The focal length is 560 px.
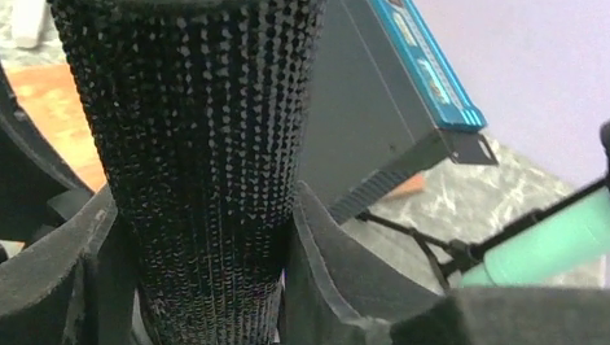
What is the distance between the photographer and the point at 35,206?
0.20m

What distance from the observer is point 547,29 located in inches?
25.71

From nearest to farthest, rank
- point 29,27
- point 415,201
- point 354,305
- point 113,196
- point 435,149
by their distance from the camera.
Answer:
point 354,305
point 113,196
point 435,149
point 29,27
point 415,201

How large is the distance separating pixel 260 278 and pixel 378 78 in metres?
0.22

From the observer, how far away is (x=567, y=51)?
664mm

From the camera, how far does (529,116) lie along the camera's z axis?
0.74 m

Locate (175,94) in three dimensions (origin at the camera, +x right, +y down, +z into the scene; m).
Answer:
(-0.018, -0.011, 0.076)

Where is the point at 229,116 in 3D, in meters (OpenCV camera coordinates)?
(-0.011, -0.008, 0.082)

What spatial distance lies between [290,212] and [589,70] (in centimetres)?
65.5

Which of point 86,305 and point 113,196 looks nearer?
point 86,305

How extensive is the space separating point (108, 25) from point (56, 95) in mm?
524

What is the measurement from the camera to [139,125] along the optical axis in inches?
3.22

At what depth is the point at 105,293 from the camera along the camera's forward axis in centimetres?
9.2

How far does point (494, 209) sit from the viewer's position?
2.365 ft

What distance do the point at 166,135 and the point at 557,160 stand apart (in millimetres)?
780

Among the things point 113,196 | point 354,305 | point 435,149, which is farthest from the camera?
point 435,149

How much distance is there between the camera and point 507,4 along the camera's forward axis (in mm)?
646

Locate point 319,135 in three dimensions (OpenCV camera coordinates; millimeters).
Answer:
(8, -24, 356)

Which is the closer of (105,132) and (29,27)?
(105,132)

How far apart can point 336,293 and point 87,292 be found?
1.43 inches

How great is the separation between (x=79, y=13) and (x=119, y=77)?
0.01 meters

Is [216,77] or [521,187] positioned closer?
[216,77]

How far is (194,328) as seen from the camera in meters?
0.13
